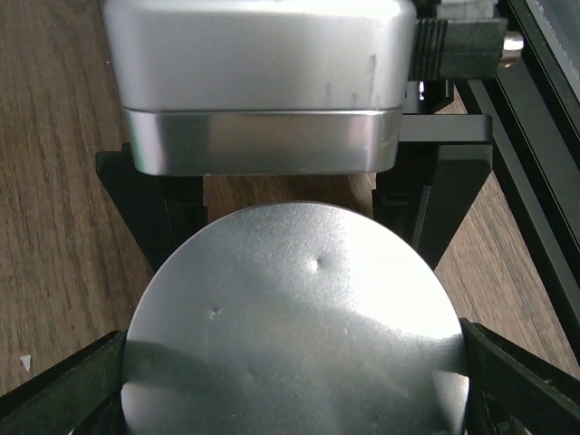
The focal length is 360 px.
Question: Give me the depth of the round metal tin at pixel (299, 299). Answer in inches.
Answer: 3.2 inches.

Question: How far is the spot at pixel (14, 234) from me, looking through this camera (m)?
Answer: 0.194 meters.

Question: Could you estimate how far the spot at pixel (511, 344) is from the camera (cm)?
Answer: 8.0 centimeters.

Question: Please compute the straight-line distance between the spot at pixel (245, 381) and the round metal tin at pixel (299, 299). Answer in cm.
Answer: 2.3 centimeters.

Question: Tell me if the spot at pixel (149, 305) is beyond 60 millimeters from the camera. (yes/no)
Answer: Yes.

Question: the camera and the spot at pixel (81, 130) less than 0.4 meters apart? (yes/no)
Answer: Yes.

